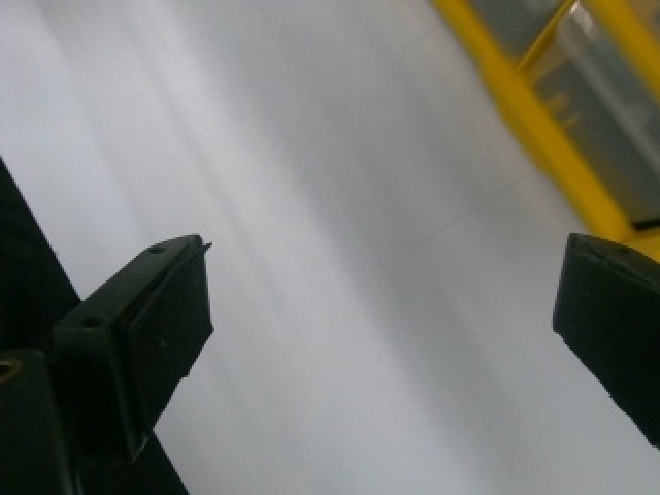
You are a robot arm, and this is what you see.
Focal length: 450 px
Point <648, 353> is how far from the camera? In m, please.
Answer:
About 0.072 metres.
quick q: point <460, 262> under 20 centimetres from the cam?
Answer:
No.
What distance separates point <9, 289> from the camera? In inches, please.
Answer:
About 13.7 inches.
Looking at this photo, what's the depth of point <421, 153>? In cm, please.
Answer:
About 30.1 centimetres.
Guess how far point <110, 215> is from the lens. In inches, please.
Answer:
About 12.1 inches.
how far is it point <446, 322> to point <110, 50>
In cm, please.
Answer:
About 29.8 centimetres.
